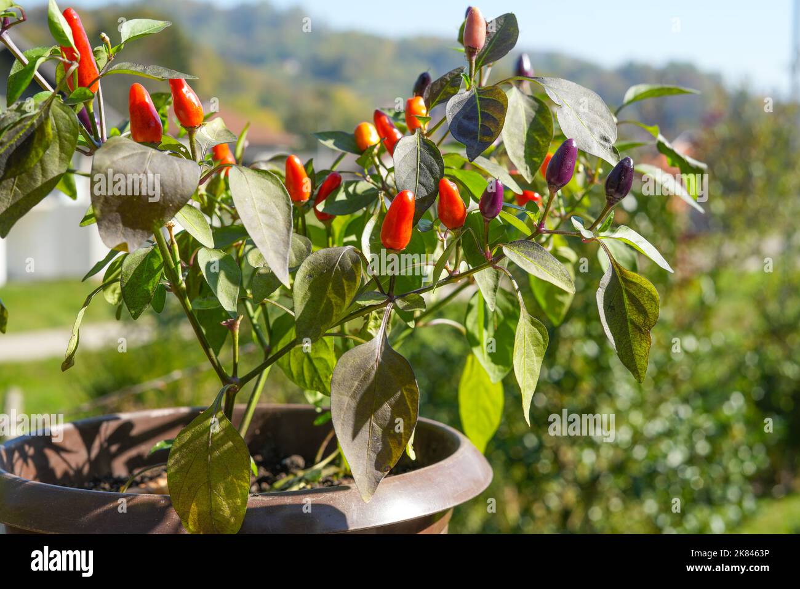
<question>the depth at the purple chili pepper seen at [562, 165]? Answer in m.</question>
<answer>The camera is 0.485 meters from the purple chili pepper seen at [562, 165].</answer>
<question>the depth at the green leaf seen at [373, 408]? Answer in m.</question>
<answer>About 0.461 meters.</answer>
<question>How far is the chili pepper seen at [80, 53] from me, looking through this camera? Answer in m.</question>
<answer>Depth: 0.481 meters.</answer>
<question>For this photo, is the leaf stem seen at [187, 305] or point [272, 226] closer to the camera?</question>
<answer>point [272, 226]</answer>
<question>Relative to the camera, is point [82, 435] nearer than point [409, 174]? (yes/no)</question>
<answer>no</answer>
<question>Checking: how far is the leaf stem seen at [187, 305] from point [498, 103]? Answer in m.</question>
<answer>Around 0.163 meters, point to point.</answer>
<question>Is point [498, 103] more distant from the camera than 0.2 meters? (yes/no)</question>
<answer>yes</answer>
